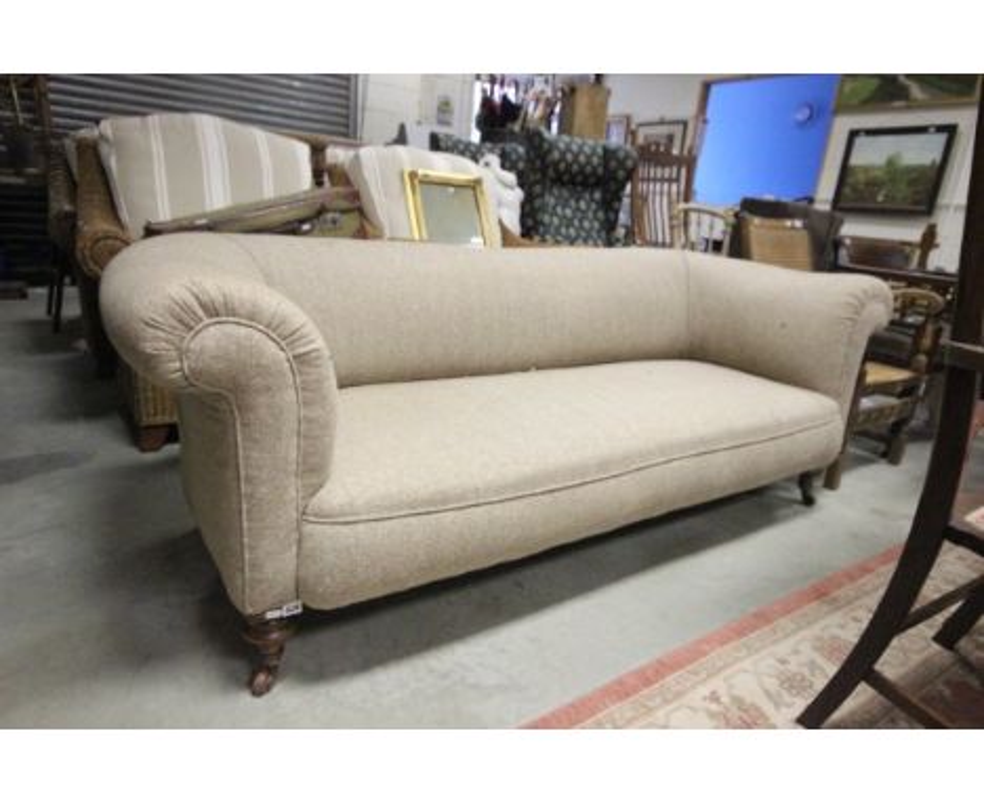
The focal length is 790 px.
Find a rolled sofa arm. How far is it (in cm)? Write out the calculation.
Position in the image: (232, 398)
Edge pixels: (177, 234), (295, 595)
Size in pixels = sqrt((295 - 177)**2 + (595 - 234)**2) = 380 px
Physical size ~ 67.7 cm
Distance = focal length * physical size / size in pixels = 790 * 67.7 / 380 = 140.7 cm
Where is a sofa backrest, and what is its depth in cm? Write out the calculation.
Position in the image: (474, 303)
Edge pixels: (196, 270), (684, 316)
Size in pixels = sqrt((684 - 196)**2 + (316 - 270)**2) = 490 px
Physical size ~ 139.4 cm
Distance = focal length * physical size / size in pixels = 790 * 139.4 / 490 = 224.7 cm
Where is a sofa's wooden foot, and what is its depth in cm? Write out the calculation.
Position in the image: (265, 650)
Edge pixels: (259, 696), (272, 619)
Size in pixels = sqrt((272 - 259)**2 + (696 - 619)**2) = 78 px
Physical size ~ 15.8 cm
Distance = focal length * physical size / size in pixels = 790 * 15.8 / 78 = 160.0 cm
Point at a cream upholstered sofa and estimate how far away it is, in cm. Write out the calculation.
Position in the image: (467, 398)
Edge pixels: (183, 417), (852, 373)
Size in pixels = sqrt((852 - 183)**2 + (417 - 373)**2) = 670 px
Physical size ~ 161.1 cm
Distance = focal length * physical size / size in pixels = 790 * 161.1 / 670 = 190.0 cm
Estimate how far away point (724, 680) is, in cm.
176.1
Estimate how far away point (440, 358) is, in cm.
219.1
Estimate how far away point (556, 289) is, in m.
2.412
